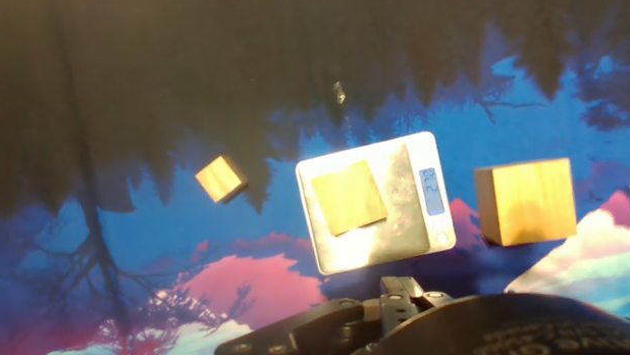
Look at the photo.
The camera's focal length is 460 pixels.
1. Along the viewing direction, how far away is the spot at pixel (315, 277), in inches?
Close to 16.9 in.
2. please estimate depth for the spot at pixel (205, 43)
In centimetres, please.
About 43.1 cm.
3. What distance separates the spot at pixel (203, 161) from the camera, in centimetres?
43.4 cm from the camera.
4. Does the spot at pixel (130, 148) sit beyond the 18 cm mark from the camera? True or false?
true
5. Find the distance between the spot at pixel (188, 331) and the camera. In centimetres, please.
43.7 cm from the camera.
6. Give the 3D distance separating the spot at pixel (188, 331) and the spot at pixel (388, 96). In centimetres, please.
roughly 28.9 cm
